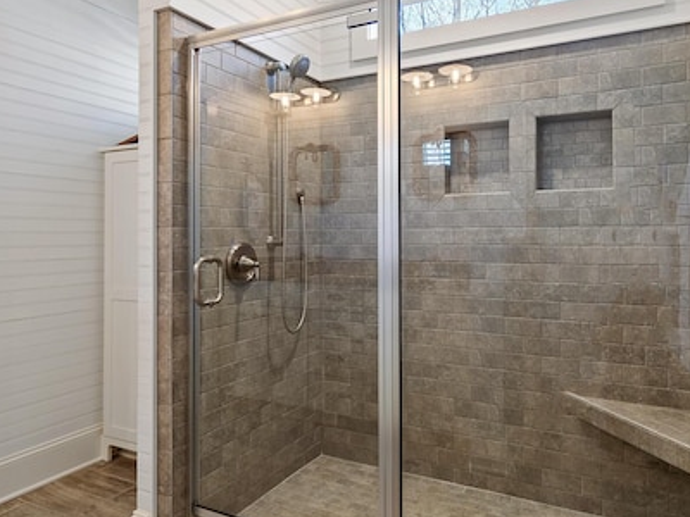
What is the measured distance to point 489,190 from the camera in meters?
2.10

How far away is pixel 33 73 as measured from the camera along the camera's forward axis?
2709 millimetres

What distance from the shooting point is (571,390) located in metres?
2.01

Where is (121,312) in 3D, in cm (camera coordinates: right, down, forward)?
(-125, 30, 292)

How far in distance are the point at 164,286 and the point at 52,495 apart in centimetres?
142

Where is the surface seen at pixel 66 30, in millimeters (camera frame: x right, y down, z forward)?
(-1548, -1291, 2864)

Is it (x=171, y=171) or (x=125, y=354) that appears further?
(x=125, y=354)

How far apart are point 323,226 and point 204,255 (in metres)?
0.49

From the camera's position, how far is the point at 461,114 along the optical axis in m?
2.04

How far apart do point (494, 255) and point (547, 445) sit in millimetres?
860

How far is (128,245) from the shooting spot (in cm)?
290

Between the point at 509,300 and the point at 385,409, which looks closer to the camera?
the point at 385,409

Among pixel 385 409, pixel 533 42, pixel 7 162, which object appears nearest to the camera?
pixel 385 409

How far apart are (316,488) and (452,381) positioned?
0.72m

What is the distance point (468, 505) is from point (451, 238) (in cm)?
113

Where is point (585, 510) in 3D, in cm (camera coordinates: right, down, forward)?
(102, 107, 199)

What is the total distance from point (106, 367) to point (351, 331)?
5.76ft

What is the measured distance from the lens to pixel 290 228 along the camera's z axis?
2119 millimetres

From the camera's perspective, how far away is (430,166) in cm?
200

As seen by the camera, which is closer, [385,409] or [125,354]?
[385,409]

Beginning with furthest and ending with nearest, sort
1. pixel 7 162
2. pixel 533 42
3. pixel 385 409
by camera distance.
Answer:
1. pixel 7 162
2. pixel 533 42
3. pixel 385 409

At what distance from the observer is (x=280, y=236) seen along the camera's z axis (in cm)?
212

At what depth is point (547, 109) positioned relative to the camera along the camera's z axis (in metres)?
2.00
